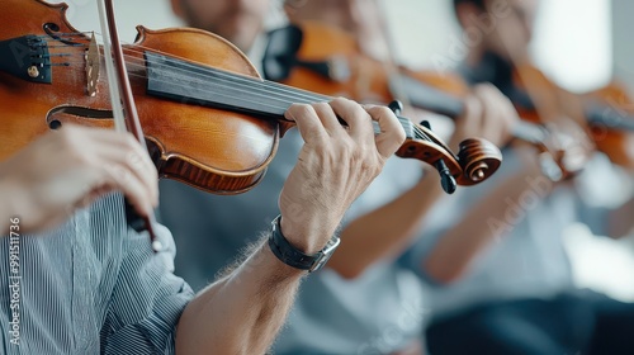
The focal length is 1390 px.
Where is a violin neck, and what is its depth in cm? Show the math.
Location: (230, 90)
Opposite edges: (148, 72), (415, 128)
Apparent size = √((415 − 148)² + (128 − 72)²) = 273 px
Real size ≈ 23.8 cm
Depth = focal length × real size / apparent size = 1390 × 23.8 / 273 = 121.2 cm
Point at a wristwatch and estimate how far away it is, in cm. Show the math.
Location: (297, 254)
Opposite edges: (269, 240), (327, 260)
Apparent size = √((327 − 269)² + (260 − 240)²) = 61 px
Real size ≈ 5.5 cm
Depth = focal length × real size / apparent size = 1390 × 5.5 / 61 = 125.3 cm
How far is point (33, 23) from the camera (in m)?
1.15
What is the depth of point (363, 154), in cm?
122.3
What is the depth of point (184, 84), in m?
1.20
